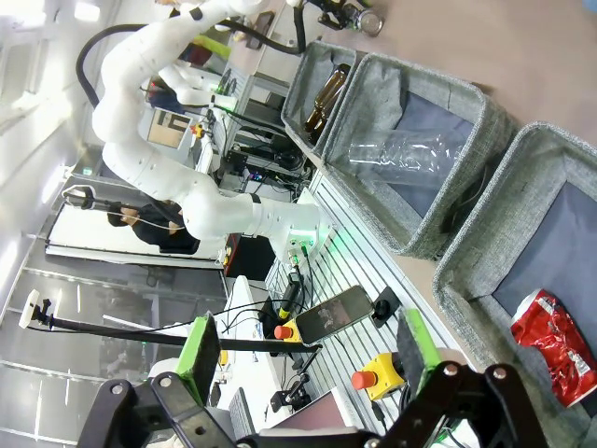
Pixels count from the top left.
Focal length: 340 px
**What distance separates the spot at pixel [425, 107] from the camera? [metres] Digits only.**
0.503

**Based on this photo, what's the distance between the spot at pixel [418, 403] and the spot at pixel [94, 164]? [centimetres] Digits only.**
555.5

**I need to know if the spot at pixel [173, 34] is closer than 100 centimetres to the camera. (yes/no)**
Yes.

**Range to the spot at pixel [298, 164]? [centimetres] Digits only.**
251.2

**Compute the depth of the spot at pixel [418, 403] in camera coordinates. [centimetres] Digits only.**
8.2

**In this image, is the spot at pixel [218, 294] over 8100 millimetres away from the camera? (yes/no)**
No.

